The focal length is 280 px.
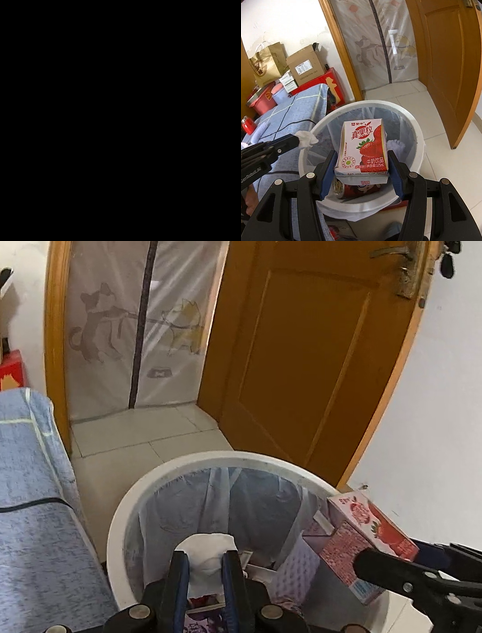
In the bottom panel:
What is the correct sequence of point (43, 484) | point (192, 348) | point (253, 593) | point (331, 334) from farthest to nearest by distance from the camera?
point (192, 348) > point (331, 334) > point (43, 484) > point (253, 593)

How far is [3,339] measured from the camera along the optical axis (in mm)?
566

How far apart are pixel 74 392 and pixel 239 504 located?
1.13 m

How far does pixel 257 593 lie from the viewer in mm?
83

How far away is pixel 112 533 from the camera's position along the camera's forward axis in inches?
6.79

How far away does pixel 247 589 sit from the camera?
0.277 feet

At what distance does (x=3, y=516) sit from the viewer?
5.72 inches

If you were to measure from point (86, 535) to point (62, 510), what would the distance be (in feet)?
0.10

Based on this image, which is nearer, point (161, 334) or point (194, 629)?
point (194, 629)

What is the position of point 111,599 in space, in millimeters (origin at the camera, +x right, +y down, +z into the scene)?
(-80, 99, 135)

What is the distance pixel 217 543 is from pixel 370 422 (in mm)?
608

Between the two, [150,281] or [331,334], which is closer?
[331,334]

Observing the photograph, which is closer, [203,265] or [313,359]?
[313,359]

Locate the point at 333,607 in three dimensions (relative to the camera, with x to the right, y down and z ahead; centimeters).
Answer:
(9.8, 16.2, 22.4)

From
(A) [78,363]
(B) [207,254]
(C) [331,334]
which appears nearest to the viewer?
(C) [331,334]

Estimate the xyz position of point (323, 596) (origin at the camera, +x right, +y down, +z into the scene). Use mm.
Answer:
(93, 162, 246)

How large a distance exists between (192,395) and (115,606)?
4.906ft

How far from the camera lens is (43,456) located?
0.23 meters

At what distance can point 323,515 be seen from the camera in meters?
0.17

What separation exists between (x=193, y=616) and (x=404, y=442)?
1.00 m

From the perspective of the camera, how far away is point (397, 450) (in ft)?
3.13

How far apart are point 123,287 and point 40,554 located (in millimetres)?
1185

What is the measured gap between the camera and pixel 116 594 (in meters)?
0.13
